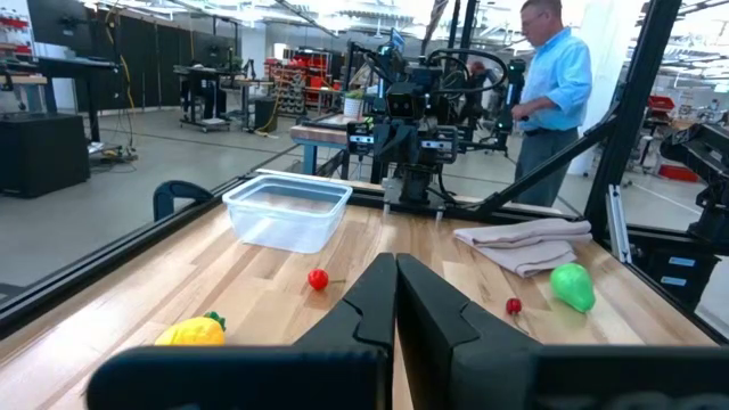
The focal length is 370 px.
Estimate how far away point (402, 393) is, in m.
0.312
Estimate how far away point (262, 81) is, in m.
5.111
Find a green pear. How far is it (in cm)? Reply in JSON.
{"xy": [571, 279], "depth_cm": 47.5}
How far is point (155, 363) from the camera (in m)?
0.034
